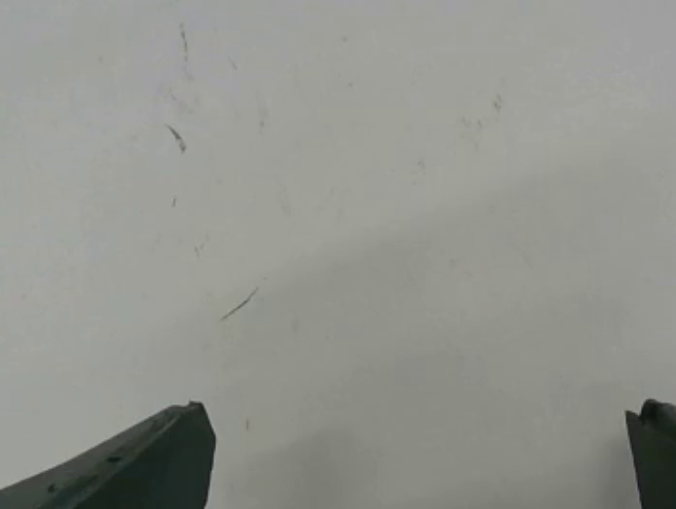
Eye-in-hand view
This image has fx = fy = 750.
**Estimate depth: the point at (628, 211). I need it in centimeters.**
18.9cm

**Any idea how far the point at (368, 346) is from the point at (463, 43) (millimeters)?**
98mm

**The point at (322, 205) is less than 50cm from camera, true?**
Yes

